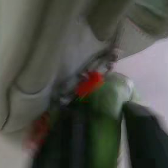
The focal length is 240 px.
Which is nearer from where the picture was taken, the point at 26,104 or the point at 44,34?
the point at 44,34

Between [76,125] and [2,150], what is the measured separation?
53mm

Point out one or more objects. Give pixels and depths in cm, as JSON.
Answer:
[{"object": "keychain", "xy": [104, 127], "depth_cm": 8.4}]

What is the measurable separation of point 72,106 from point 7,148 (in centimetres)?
4.4

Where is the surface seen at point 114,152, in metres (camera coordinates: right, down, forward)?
(0.011, 0.025, 0.084)

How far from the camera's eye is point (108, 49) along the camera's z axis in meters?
0.10

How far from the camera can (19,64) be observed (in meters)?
0.07

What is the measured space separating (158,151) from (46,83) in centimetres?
4.0

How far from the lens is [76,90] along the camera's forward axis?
90 millimetres

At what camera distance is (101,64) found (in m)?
0.09

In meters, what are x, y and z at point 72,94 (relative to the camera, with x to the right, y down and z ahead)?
(-0.004, 0.004, 0.091)

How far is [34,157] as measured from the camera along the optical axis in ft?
0.23

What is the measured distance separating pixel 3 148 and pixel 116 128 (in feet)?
0.19

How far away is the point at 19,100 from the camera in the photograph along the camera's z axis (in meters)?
0.08

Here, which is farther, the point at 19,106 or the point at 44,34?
the point at 19,106

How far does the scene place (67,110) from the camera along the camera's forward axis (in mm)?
83

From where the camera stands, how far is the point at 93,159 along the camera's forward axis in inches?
3.16
